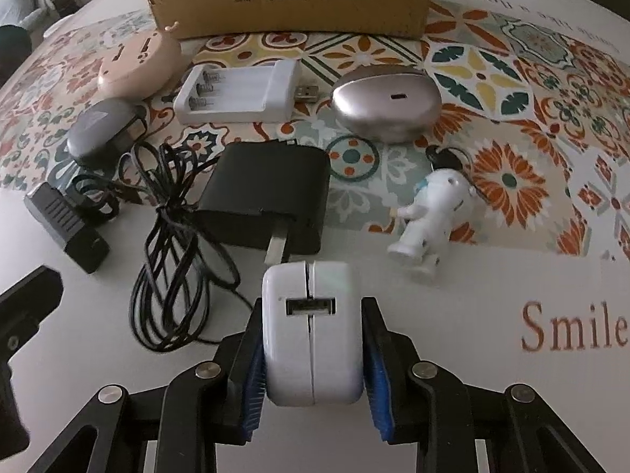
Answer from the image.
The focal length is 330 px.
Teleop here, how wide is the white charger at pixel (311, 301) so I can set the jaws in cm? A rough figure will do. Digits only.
3
